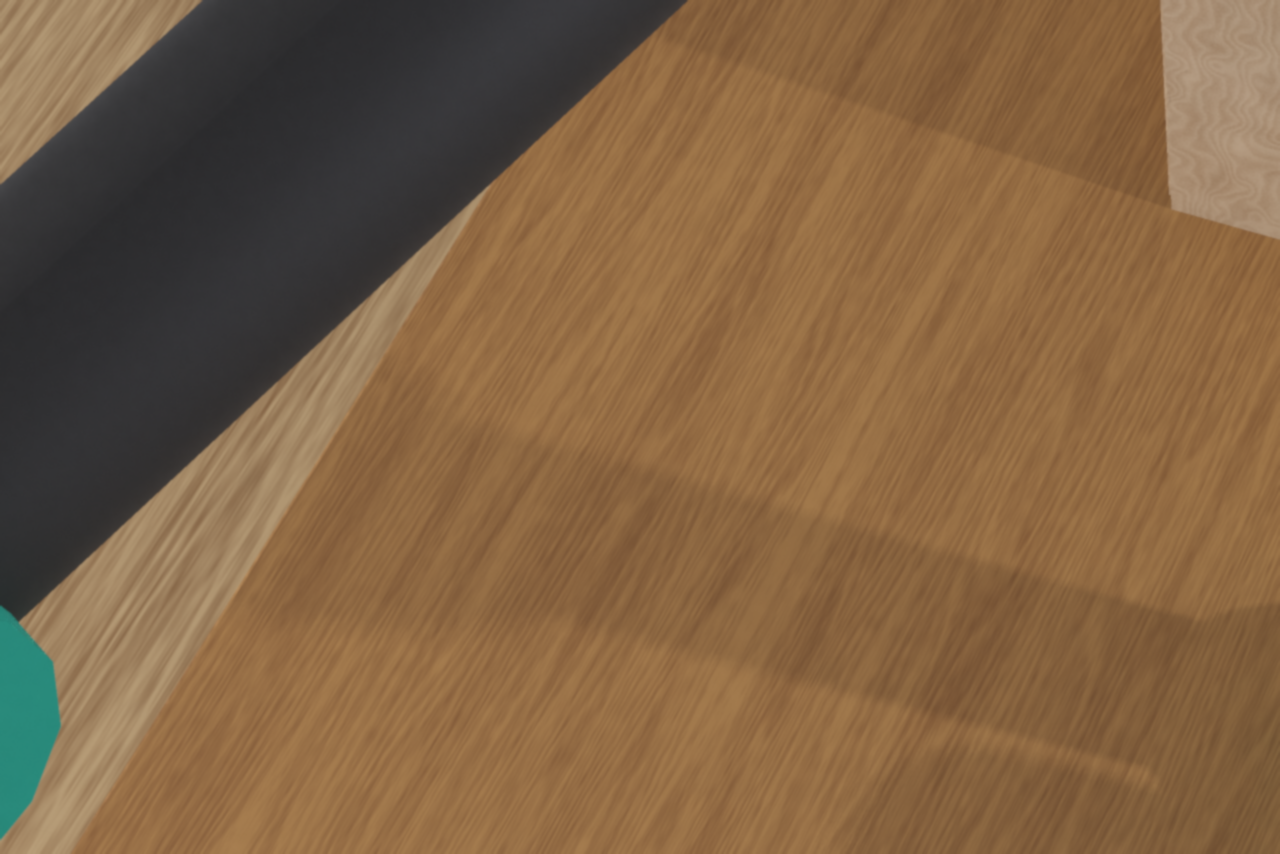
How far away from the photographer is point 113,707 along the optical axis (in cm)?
215.7

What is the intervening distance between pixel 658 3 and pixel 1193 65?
2.286 ft

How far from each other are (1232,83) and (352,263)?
2.398 ft

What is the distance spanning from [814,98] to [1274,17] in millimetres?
227

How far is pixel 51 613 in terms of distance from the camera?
2205 millimetres

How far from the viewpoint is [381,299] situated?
231.1 centimetres

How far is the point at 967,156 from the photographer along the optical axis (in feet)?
4.50

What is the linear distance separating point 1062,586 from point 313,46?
711mm

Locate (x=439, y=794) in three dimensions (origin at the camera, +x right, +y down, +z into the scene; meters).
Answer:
(-0.069, 0.127, 1.242)

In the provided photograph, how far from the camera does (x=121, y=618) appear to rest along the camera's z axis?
219.5 centimetres

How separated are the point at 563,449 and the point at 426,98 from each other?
738 mm

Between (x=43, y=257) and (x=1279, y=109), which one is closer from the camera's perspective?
(x=43, y=257)

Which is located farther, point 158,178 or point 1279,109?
point 1279,109

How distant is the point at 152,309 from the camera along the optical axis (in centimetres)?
57.8

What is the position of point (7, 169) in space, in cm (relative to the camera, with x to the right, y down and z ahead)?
(-42.7, -17.4, 242.6)

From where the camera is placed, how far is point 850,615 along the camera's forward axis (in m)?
1.26

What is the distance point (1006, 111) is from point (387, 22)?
2.699ft

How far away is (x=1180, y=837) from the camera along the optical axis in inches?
46.84

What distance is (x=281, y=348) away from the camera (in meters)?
0.59

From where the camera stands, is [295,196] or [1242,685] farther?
[1242,685]

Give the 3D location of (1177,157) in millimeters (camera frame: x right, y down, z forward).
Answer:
(197, -99, 1317)
